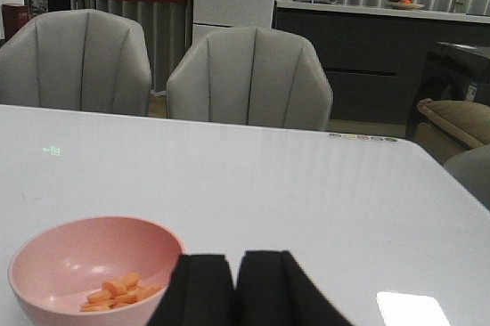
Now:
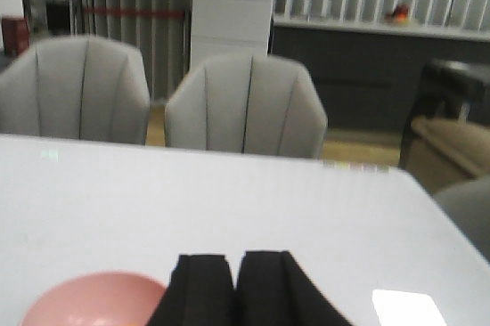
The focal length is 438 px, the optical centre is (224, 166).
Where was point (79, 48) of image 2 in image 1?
[80, 20]
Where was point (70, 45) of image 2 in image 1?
[71, 17]
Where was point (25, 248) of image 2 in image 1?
[21, 203]
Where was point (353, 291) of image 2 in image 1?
[362, 247]
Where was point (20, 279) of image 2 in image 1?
[15, 230]
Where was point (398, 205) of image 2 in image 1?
[407, 170]
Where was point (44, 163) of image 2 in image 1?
[42, 127]
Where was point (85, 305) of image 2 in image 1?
[82, 251]
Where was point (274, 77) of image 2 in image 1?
[279, 51]
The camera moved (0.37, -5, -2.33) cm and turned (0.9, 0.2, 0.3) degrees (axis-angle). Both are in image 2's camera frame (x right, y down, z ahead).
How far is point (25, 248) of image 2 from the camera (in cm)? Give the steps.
Match in image 1: (21, 203)
Lens distortion: small
Without the rotation = (21, 203) rotated by (-0.9, -0.2, -0.3) degrees = (19, 211)
Shift in y = 211 − 248 = -37 px
Pixels from centre = 211 − 166 = 45 px
Depth = (focal length × move down − pixels from centre × move ahead) ÷ shift = (438 × (-5) − 45 × (-2.33)) ÷ (-37) = (-2190 − (-104.85)) ÷ (-37) = -2085.15 ÷ (-37) = 56.4 cm
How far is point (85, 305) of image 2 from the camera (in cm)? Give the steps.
Match in image 1: (82, 251)
Lens distortion: small
Without the rotation = (82, 251) rotated by (-0.9, -0.2, -0.3) degrees = (80, 259)
Shift in y = 259 − 305 = -46 px
Pixels from centre = 259 − 166 = 93 px
Depth = (focal length × move down − pixels from centre × move ahead) ÷ shift = (438 × (-5) − 93 × (-2.33)) ÷ (-46) = (-2190 − (-216.69)) ÷ (-46) = -1973.31 ÷ (-46) = 42.9 cm
